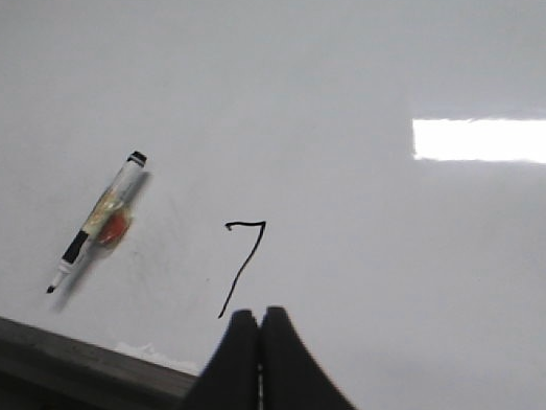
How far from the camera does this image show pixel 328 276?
363 millimetres

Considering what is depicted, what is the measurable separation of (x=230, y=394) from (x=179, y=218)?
358mm

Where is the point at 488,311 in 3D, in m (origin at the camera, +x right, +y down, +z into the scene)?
(0.132, 0.065, 0.319)

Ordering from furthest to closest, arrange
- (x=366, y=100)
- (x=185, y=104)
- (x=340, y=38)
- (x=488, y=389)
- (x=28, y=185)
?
1. (x=28, y=185)
2. (x=185, y=104)
3. (x=340, y=38)
4. (x=366, y=100)
5. (x=488, y=389)

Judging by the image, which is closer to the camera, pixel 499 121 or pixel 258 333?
pixel 258 333

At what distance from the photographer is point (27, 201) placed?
1.654 feet

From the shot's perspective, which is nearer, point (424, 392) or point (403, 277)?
point (424, 392)

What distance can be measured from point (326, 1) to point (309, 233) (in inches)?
8.38

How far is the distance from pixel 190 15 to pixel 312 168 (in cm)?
22.7

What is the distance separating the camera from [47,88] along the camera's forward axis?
55.5cm

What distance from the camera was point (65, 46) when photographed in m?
0.57

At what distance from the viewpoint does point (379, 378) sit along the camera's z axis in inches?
12.86

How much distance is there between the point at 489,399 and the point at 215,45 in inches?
14.49

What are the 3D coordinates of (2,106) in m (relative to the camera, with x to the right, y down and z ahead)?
(-0.305, -0.111, 0.574)

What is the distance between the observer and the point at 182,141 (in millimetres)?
459

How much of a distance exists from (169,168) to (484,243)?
263 millimetres

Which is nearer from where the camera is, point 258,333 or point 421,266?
point 258,333

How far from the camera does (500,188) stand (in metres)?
0.34

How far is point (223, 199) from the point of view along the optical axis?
42.0 cm

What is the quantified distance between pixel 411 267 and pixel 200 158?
0.20 metres

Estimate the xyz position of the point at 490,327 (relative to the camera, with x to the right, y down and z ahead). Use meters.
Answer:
(0.131, 0.074, 0.315)

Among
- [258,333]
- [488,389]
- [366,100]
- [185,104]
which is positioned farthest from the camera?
[185,104]

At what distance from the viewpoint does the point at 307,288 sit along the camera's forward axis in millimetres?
366
